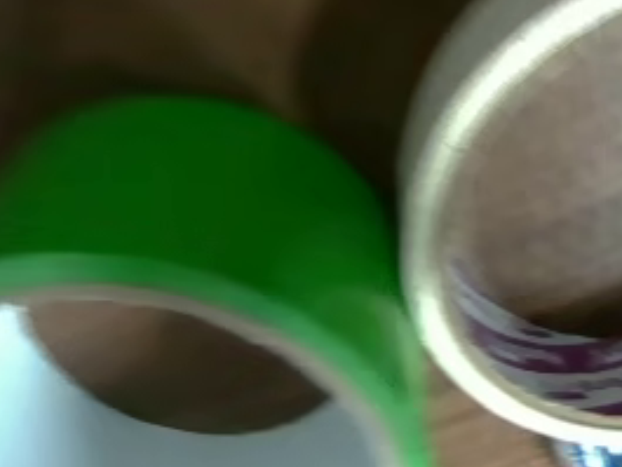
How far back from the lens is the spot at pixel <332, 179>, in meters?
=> I'd estimate 0.124 m.
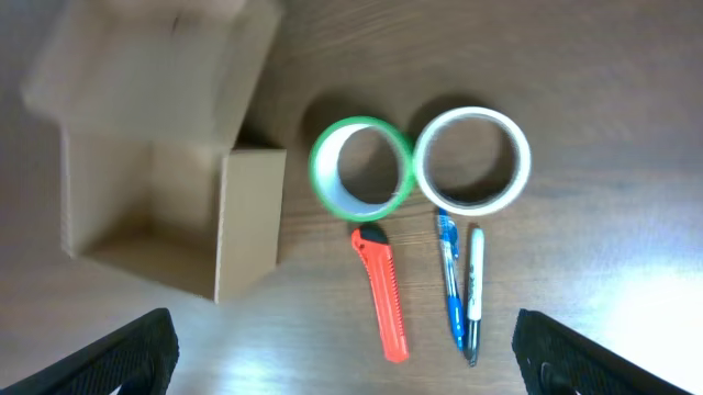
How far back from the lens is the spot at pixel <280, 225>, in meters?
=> I'd estimate 0.399 m.
